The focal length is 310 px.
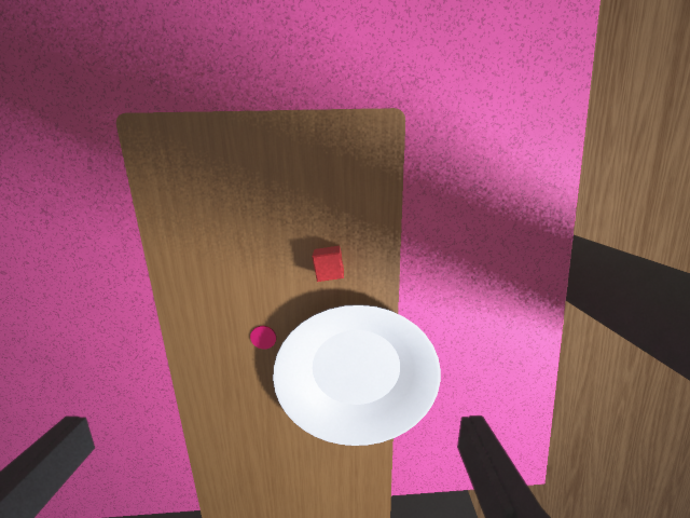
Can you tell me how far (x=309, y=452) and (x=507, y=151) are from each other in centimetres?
32.8

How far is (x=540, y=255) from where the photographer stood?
25.6 cm

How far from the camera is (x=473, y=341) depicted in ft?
0.920

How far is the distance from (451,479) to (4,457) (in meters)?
0.461

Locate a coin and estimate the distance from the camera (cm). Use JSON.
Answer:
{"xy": [263, 337], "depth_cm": 27.7}

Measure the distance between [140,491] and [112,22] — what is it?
430 mm

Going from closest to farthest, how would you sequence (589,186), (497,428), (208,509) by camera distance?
(497,428) < (208,509) < (589,186)

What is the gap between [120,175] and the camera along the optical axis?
23.7cm

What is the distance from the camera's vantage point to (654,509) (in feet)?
4.545

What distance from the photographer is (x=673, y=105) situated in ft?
2.938

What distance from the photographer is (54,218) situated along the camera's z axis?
247mm

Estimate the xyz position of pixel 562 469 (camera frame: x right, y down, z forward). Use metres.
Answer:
(0.908, 0.881, 1.315)

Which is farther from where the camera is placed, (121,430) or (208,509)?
(208,509)

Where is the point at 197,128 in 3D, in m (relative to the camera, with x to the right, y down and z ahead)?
(-0.106, -0.094, 0.227)

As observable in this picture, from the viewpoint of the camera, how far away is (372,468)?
0.326 metres

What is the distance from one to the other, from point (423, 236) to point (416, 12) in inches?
5.96

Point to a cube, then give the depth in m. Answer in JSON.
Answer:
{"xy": [328, 263], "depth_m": 0.236}

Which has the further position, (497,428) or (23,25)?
(497,428)

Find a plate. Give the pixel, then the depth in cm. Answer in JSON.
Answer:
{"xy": [357, 375], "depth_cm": 28.6}

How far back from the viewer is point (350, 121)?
225mm
